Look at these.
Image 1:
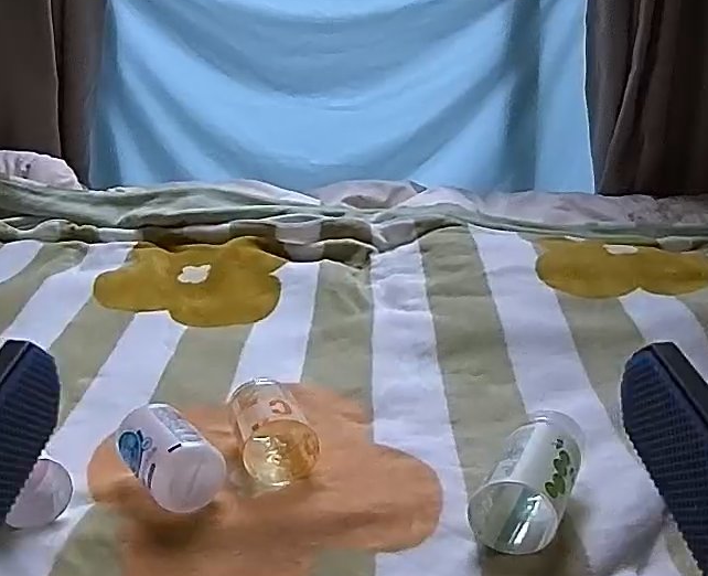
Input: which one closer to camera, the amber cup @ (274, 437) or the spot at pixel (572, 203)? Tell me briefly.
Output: Should be the amber cup @ (274, 437).
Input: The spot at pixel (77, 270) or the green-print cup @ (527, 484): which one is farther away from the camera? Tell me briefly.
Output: It would be the spot at pixel (77, 270).
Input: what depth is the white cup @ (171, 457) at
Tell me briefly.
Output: Looks like 0.462 m.
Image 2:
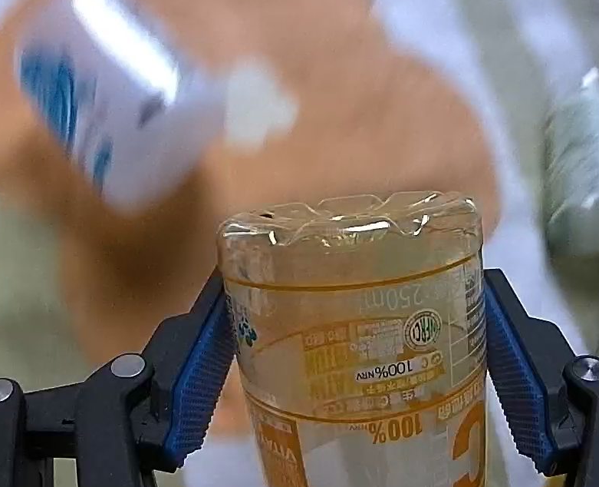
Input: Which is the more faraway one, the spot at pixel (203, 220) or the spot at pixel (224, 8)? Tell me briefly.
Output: The spot at pixel (224, 8) is farther.
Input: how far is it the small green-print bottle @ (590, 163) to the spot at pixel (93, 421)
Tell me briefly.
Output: Close to 0.277 m.
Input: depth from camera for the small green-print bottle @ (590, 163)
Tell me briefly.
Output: It's about 0.240 m away.
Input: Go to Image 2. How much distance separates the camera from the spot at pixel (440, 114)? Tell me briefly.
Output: It's about 0.288 m away.
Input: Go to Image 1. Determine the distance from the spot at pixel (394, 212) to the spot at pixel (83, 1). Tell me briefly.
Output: I get 0.740 m.
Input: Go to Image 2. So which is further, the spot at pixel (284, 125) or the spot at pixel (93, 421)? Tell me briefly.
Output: I think the spot at pixel (284, 125).
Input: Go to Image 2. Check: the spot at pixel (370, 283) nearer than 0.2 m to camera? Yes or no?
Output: yes
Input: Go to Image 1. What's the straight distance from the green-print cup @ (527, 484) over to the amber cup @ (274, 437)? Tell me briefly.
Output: About 0.229 m, straight-line.
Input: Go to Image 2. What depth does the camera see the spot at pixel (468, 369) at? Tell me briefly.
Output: Roughly 0.096 m.
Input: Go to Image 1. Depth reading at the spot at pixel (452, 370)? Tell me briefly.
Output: Approximately 0.670 m.
